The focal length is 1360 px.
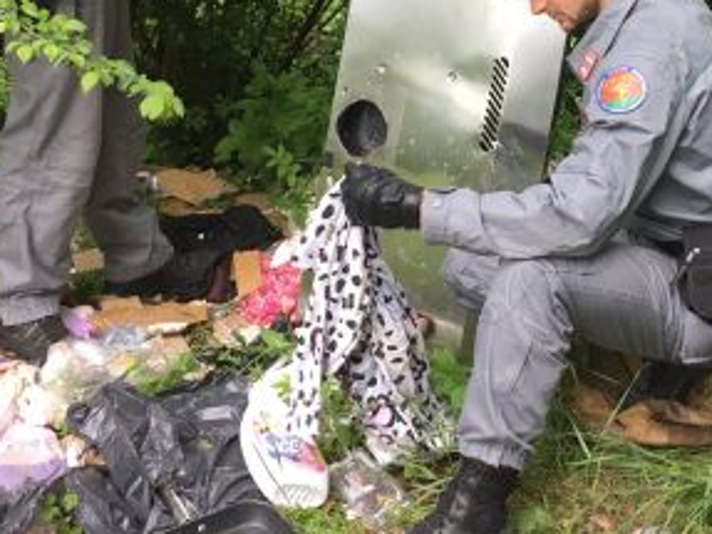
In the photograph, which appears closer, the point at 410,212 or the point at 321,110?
the point at 410,212

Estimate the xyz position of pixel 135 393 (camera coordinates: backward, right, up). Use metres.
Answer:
(-3.48, -0.55, -0.32)

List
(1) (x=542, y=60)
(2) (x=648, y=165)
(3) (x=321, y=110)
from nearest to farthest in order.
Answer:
(2) (x=648, y=165), (1) (x=542, y=60), (3) (x=321, y=110)

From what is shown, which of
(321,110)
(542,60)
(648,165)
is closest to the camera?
(648,165)

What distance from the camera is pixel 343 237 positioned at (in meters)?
3.01

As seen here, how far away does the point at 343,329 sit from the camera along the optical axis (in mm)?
3046

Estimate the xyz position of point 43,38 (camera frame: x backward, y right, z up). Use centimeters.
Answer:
(-287, -64, 47)

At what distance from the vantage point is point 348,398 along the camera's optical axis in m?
3.27

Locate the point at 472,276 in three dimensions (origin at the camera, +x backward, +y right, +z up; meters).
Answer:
(-3.17, 0.27, -0.02)

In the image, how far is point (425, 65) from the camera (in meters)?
3.47

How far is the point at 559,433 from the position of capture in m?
3.25

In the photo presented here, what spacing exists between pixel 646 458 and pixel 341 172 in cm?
113

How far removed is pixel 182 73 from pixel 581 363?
8.44ft

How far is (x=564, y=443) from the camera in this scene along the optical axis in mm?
3239

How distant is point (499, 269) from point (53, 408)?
1272mm

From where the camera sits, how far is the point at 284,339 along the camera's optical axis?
364 cm

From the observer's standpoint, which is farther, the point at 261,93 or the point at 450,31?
the point at 261,93

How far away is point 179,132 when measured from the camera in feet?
17.4

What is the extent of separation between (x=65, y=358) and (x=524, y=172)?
52.5 inches

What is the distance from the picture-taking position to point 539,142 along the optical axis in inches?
129

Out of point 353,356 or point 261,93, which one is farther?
point 261,93

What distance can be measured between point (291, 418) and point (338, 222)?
0.48 metres

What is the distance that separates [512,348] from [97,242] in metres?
1.71
